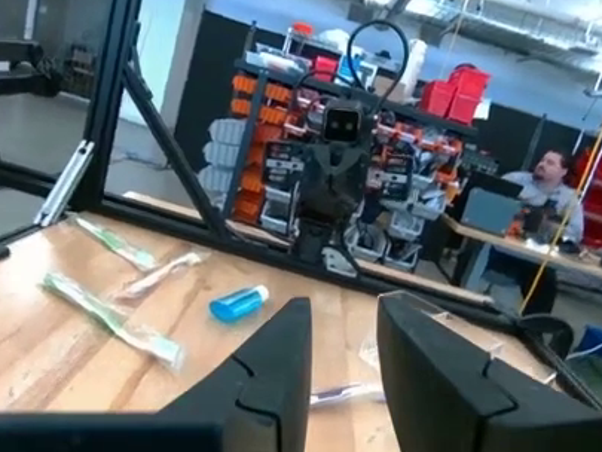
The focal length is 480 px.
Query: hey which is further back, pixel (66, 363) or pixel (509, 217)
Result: pixel (509, 217)
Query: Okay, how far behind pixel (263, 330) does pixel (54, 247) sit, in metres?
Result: about 0.50 meters
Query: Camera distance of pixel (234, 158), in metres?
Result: about 2.84 meters
